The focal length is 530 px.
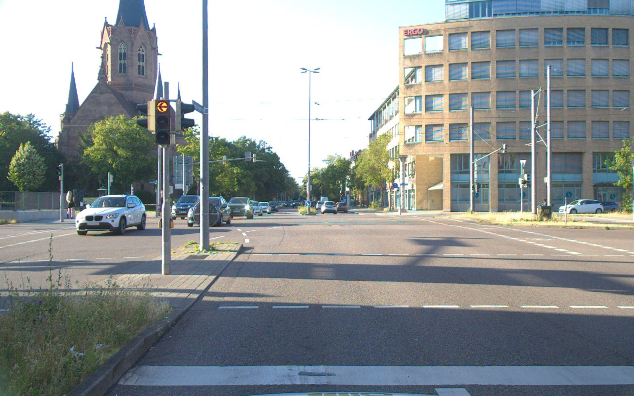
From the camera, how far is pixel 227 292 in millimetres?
8494

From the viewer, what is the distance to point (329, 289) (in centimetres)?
863

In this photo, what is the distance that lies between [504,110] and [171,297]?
6206cm

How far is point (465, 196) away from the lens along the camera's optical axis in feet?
215

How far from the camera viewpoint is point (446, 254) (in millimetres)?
13553

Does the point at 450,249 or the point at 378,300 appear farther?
the point at 450,249

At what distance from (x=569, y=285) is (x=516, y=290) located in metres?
1.19

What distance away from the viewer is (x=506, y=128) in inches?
2522

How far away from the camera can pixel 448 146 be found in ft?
214

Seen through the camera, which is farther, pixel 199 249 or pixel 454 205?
pixel 454 205

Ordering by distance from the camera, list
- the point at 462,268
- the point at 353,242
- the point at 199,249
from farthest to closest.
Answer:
the point at 353,242, the point at 199,249, the point at 462,268

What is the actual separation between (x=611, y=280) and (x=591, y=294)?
181 cm

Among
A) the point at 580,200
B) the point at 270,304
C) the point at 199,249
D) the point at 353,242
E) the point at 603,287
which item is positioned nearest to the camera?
the point at 270,304

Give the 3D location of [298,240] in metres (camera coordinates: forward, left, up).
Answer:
(17.77, 0.80, -1.44)

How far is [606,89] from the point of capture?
63558 mm

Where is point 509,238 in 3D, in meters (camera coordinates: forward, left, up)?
(18.27, -6.43, -1.41)

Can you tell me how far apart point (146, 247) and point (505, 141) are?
5542cm

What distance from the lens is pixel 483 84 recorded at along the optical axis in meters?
64.3

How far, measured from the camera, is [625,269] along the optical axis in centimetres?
1112

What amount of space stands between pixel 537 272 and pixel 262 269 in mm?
5538

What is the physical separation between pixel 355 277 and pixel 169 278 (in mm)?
3405

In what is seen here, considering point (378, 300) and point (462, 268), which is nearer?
point (378, 300)

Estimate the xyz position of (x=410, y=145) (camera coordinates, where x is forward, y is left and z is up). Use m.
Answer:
(66.92, -11.06, 5.96)
